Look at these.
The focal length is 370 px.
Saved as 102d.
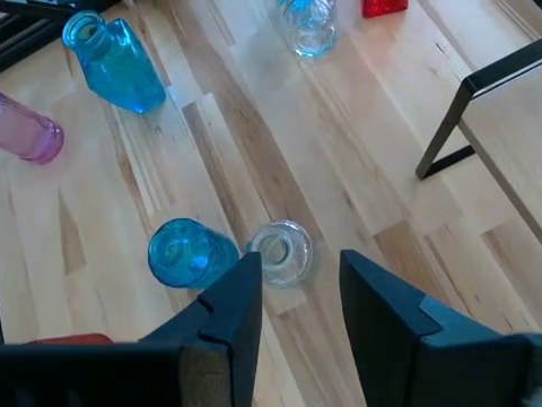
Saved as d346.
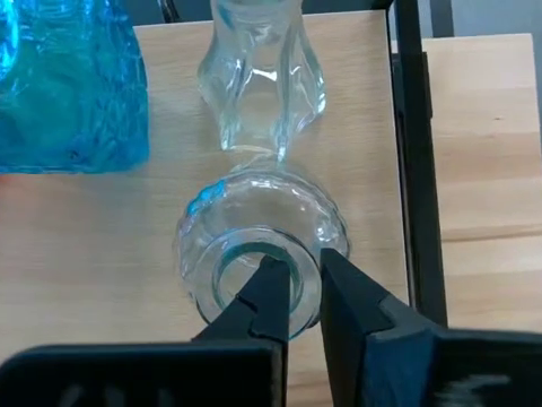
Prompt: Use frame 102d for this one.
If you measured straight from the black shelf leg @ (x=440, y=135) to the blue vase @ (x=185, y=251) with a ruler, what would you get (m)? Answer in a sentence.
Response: From the black shelf leg @ (x=440, y=135) to the blue vase @ (x=185, y=251) it is 0.226 m.

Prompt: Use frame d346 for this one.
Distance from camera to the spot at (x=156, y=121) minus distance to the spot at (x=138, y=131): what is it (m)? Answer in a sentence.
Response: Along the optical axis, the spot at (x=156, y=121) is offset behind the spot at (x=138, y=131) by 0.036 m.

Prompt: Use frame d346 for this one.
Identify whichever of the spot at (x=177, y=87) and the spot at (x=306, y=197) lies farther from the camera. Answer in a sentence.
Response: Comparing how far the spot at (x=177, y=87) and the spot at (x=306, y=197) are from the camera, the farther is the spot at (x=177, y=87).

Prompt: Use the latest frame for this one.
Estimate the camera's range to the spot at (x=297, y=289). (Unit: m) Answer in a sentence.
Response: From the lens, the spot at (x=297, y=289) is about 0.104 m away.

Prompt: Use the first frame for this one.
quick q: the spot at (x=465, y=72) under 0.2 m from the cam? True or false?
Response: false

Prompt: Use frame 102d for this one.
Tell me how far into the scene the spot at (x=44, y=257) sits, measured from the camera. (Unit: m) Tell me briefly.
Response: The depth at the spot at (x=44, y=257) is 0.457 m.

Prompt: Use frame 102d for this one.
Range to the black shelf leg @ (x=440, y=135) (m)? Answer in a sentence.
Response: Relative to the camera, the black shelf leg @ (x=440, y=135) sits at a depth of 0.277 m.

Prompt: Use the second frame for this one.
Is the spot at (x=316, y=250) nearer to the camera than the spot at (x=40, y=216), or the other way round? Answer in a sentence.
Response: The spot at (x=40, y=216) and the spot at (x=316, y=250) differ in depth, and the closer of them is the spot at (x=316, y=250).

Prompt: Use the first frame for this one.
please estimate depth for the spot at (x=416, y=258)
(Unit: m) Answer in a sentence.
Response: The z-distance from the camera to the spot at (x=416, y=258) is 0.362 m.

